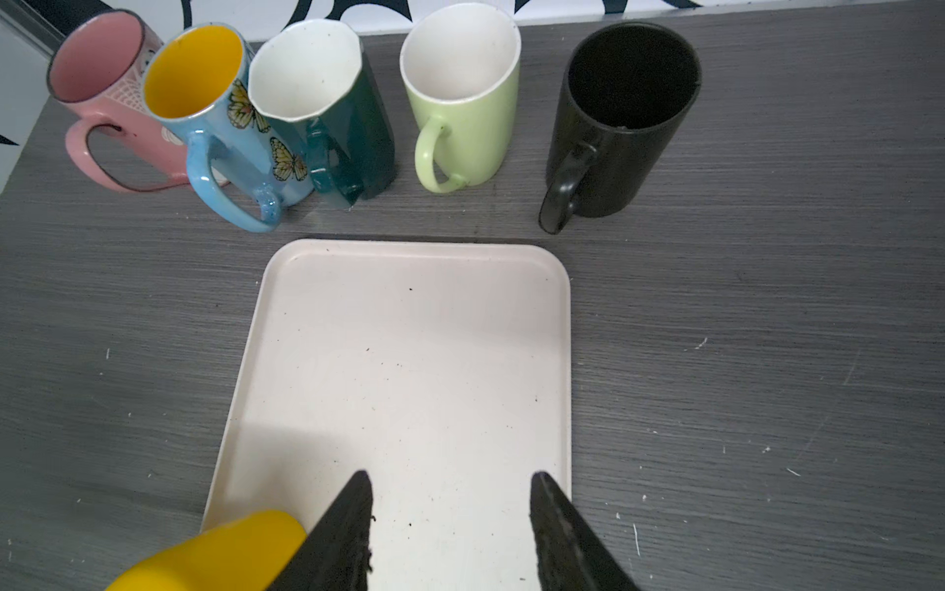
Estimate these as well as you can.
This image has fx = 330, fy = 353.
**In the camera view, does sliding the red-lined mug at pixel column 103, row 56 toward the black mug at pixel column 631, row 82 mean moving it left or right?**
Right.

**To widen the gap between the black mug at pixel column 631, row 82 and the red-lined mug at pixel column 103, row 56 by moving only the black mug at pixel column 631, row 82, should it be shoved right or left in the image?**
Right.

